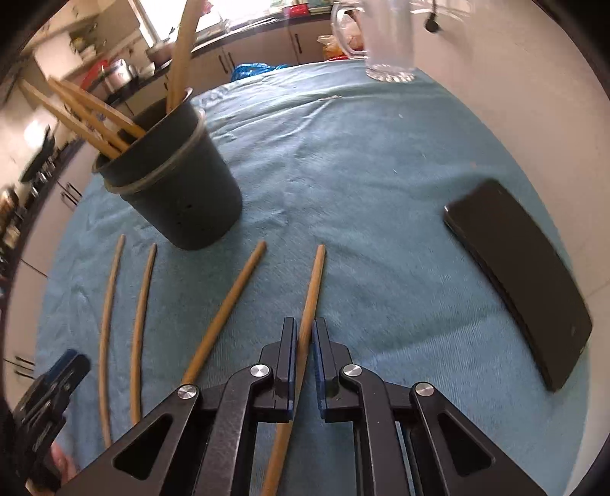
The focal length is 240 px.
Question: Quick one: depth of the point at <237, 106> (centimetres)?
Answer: 28.6 centimetres

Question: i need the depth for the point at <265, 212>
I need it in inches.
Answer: 6.9 inches

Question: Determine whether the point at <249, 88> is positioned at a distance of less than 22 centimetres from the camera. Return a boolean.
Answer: false

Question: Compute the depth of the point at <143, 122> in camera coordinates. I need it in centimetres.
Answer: 12.4 centimetres

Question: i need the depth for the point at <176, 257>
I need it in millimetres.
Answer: 175 millimetres

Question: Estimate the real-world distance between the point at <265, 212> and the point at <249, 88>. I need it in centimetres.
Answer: 30.5 centimetres

